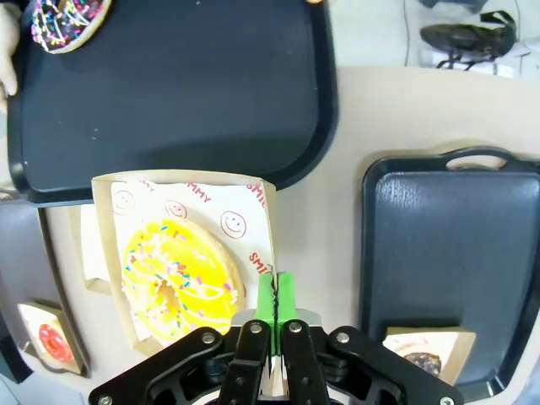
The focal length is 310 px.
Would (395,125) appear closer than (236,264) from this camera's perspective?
No

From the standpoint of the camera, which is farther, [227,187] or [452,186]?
[452,186]

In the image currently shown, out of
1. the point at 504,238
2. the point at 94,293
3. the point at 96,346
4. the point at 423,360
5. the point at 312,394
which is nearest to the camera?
the point at 312,394

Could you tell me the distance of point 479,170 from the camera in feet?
0.997

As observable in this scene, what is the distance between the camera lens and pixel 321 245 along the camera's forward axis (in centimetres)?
36.0

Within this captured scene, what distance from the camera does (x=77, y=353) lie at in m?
0.455

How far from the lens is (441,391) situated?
0.222 ft

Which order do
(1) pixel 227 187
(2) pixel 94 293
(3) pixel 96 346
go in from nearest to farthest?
1. (1) pixel 227 187
2. (2) pixel 94 293
3. (3) pixel 96 346

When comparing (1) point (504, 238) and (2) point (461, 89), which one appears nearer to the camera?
(2) point (461, 89)

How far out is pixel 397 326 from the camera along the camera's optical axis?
362mm

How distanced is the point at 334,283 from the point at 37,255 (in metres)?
0.512

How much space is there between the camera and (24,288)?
47.8 centimetres

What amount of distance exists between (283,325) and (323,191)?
0.818 feet

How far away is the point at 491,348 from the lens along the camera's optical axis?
353 mm

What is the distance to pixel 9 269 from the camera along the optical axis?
476mm

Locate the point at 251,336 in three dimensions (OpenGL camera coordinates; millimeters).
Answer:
(-7, -45, -102)

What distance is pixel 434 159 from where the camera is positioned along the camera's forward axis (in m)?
0.293

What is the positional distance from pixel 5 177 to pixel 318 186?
0.565m

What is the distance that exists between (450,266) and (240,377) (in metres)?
0.347

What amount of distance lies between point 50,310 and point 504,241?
29.33 inches

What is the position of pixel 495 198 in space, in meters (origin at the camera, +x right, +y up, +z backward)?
(0.278, 0.014, -0.308)

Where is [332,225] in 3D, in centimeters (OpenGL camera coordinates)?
(7.2, -1.8, -35.2)

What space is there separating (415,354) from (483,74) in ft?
1.192
